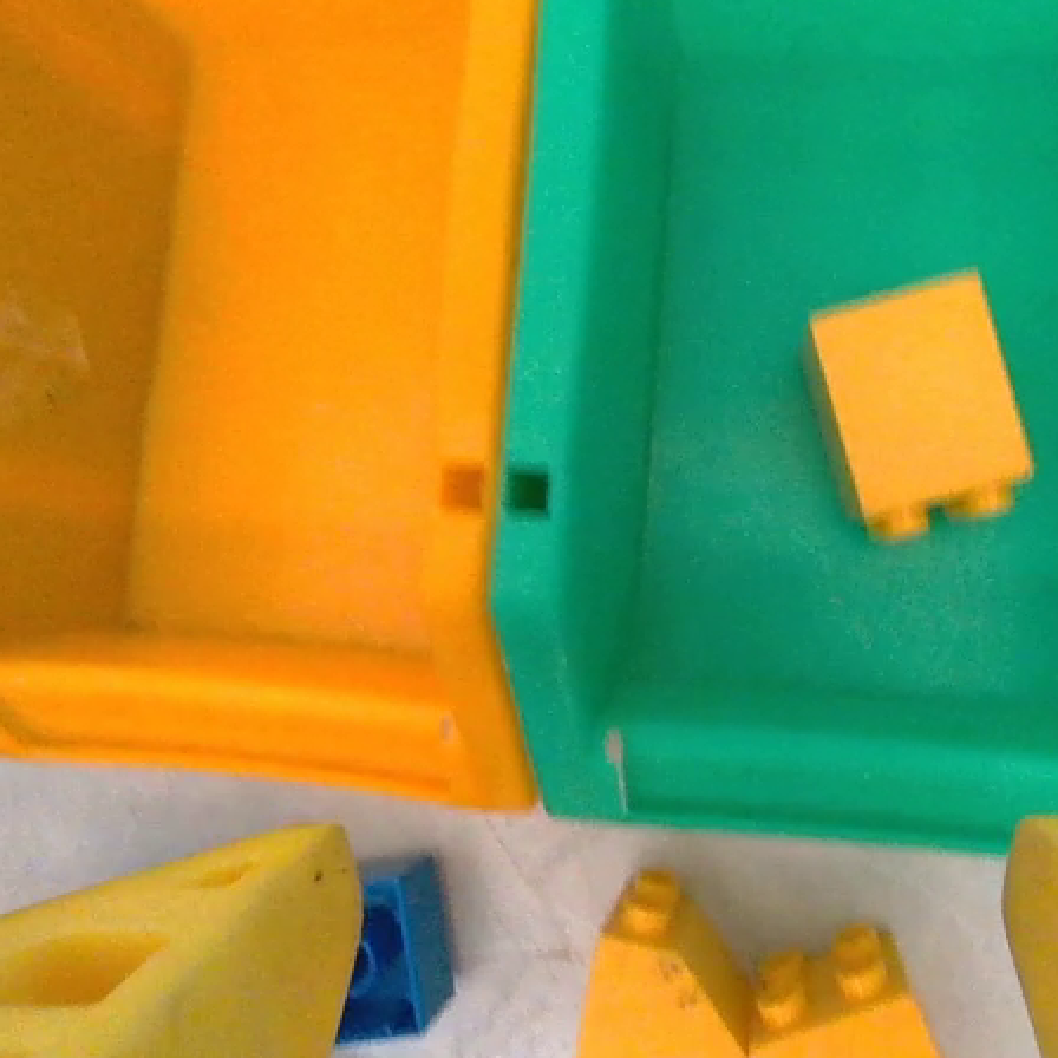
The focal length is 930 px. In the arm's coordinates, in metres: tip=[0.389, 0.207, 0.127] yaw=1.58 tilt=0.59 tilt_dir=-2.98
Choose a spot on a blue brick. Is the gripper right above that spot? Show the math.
Blue brick: at (405, 978)
Where the gripper would land: (717, 774)
Gap right in the image ~ -0.066 m
Gap up in the image ~ -0.046 m
Image right, in the arm's axes = (cos(yaw), sin(yaw)) = (cos(1.58), sin(1.58)) = (-0.009, 1.000)
Image up, in the arm's axes = (-sin(yaw), cos(yaw)) = (-1.000, -0.009)
Move = gap right * image right + gap up * image up = -0.066 * (-0.009, 1.000) + (-0.046) * (-1.000, -0.009) = (0.047, -0.066) m
Target = tip + move = (0.389, 0.207) + (0.047, -0.066) = (0.436, 0.141) m
Distance to move = sqrt(0.047**2 + (-0.066)**2) = 0.081 m
Lined up (within 0.02 m)? 0.081 >= 0.02, so no
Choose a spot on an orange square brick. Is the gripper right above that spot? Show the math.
Orange square brick: at (915, 397)
Where the gripper would land: (717, 774)
Gap right in the image ~ 0.037 m
Gap up in the image ~ 0.066 m
Image right, in the arm's axes = (cos(yaw), sin(yaw)) = (cos(1.58), sin(1.58)) = (-0.009, 1.000)
Image up, in the arm's axes = (-sin(yaw), cos(yaw)) = (-1.000, -0.009)
Move = gap right * image right + gap up * image up = 0.037 * (-0.009, 1.000) + 0.066 * (-1.000, -0.009) = (-0.066, 0.036) m
Target = tip + move = (0.389, 0.207) + (-0.066, 0.036) = (0.323, 0.243) m
Distance to move = sqrt((-0.066)**2 + 0.036**2) = 0.075 m
Lined up (within 0.02 m)? 0.075 >= 0.02, so no
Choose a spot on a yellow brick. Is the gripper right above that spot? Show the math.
Yellow brick: at (841, 1019)
Where the gripper would land: (717, 774)
Gap right in the image ~ 0.021 m
Gap up in the image ~ -0.046 m
Image right, in the arm's axes = (cos(yaw), sin(yaw)) = (cos(1.58), sin(1.58)) = (-0.009, 1.000)
Image up, in the arm's axes = (-sin(yaw), cos(yaw)) = (-1.000, -0.009)
Move = gap right * image right + gap up * image up = 0.021 * (-0.009, 1.000) + (-0.046) * (-1.000, -0.009) = (0.046, 0.021) m
Target = tip + move = (0.389, 0.207) + (0.046, 0.021) = (0.435, 0.228) m
Distance to move = sqrt(0.046**2 + 0.021**2) = 0.051 m
Lined up (within 0.02 m)? 0.051 >= 0.02, so no
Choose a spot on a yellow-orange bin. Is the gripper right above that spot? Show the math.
Yellow-orange bin: at (220, 180)
Where the gripper would land: (717, 774)
Gap right in the image ~ -0.119 m
Gap up in the image ~ 0.133 m
Image right, in the arm's axes = (cos(yaw), sin(yaw)) = (cos(1.58), sin(1.58)) = (-0.009, 1.000)
Image up, in the arm's axes = (-sin(yaw), cos(yaw)) = (-1.000, -0.009)
Move = gap right * image right + gap up * image up = -0.119 * (-0.009, 1.000) + 0.133 * (-1.000, -0.009) = (-0.132, -0.120) m
Target = tip + move = (0.389, 0.207) + (-0.132, -0.120) = (0.257, 0.087) m
Distance to move = sqrt((-0.132)**2 + (-0.120)**2) = 0.178 m
Lined up (within 0.02 m)? 0.178 >= 0.02, so no
